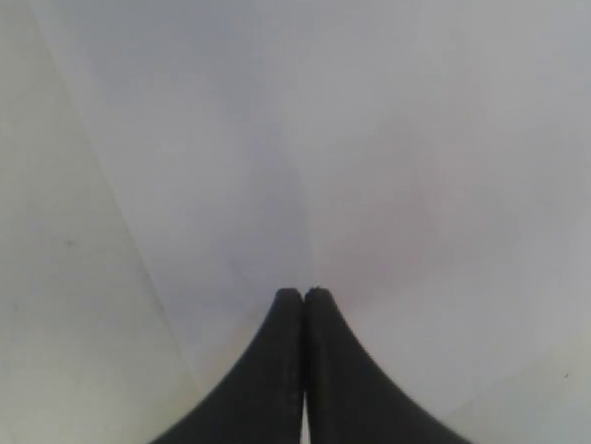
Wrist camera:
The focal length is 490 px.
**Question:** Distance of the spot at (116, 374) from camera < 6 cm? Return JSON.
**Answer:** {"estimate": false}

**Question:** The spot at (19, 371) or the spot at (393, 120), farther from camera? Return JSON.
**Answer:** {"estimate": "spot at (393, 120)"}

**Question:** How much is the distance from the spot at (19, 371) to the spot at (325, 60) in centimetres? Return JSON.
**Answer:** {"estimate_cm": 9.9}

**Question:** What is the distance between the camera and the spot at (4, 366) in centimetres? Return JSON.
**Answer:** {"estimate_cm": 10.8}

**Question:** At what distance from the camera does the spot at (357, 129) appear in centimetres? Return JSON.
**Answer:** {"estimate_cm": 12.7}

